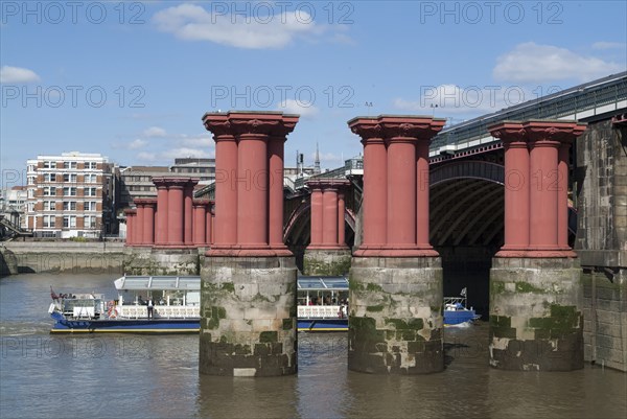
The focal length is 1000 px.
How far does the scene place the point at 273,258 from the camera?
43.8 metres

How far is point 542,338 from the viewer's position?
152 ft

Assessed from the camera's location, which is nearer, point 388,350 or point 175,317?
point 388,350

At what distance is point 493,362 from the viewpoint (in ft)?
156

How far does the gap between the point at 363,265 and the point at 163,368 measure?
11541mm

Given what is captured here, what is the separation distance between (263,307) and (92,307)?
25.5 m

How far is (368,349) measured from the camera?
4494cm

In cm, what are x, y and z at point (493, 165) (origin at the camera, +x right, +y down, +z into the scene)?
(1061, -258, 5906)

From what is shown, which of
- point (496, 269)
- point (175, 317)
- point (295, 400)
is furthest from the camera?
point (175, 317)

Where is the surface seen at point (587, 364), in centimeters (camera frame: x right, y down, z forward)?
(1301, 733, 4756)

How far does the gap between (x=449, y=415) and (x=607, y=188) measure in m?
14.8

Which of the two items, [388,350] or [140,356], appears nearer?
[388,350]

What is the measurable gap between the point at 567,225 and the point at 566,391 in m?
10.8

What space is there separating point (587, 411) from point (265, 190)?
16368mm

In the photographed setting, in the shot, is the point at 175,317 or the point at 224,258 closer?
the point at 224,258

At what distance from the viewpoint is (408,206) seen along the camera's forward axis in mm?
45469

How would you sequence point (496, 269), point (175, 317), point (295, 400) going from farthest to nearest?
1. point (175, 317)
2. point (496, 269)
3. point (295, 400)

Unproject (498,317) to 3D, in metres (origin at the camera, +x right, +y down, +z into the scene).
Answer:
(8.79, 5.10, 47.53)

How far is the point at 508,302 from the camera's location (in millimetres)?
47125

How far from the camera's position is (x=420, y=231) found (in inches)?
1815

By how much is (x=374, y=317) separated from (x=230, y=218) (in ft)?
25.6

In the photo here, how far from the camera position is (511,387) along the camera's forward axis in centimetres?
4338

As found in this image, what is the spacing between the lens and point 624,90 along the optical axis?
46125 mm
